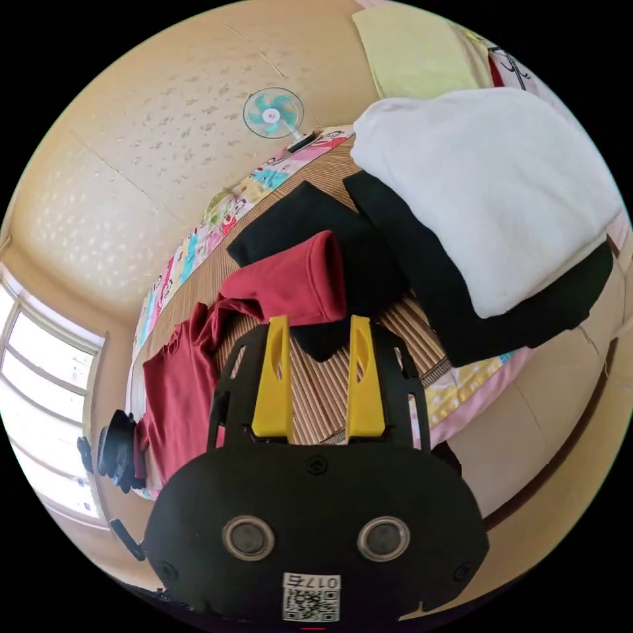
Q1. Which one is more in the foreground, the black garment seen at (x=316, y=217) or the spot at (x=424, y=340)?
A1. spot at (x=424, y=340)

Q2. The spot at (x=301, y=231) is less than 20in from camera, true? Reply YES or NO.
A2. YES

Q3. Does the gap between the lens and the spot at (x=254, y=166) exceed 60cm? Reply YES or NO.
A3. YES

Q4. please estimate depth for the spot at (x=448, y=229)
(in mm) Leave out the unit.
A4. 97

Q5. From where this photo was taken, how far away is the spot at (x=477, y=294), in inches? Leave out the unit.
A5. 3.7

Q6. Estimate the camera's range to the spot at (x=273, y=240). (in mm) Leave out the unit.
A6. 257

